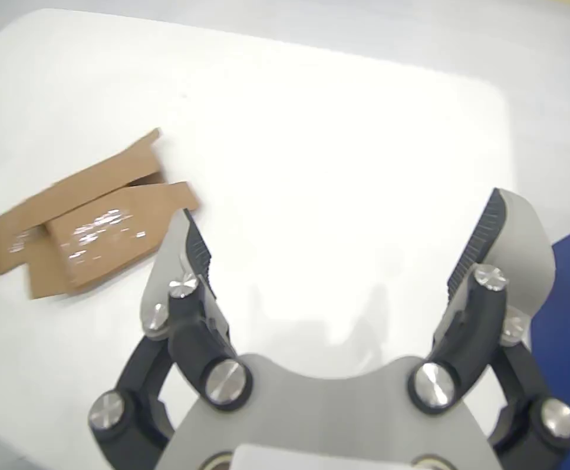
measured depth of the point at (374, 287): 28 cm
the point at (550, 191) depth (from camera): 102 cm
closer one (the point at (224, 300), the point at (471, 4)): the point at (224, 300)
farther item, the point at (286, 32) vs the point at (477, 144): the point at (286, 32)
sensor-to-point at (29, 294) distance: 30 cm
real distance the point at (224, 300) to the point at (29, 294): 20 cm
